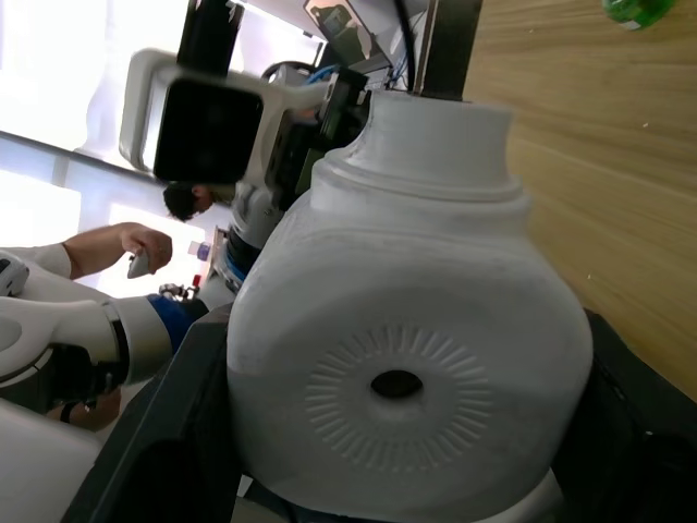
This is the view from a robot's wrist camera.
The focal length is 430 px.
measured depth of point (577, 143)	35.0 cm.
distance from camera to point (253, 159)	17.8 cm.
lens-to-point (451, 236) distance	6.1 cm.
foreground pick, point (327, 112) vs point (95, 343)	Point (327, 112).
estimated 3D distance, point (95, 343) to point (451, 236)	29.3 cm.
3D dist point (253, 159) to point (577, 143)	29.4 cm.
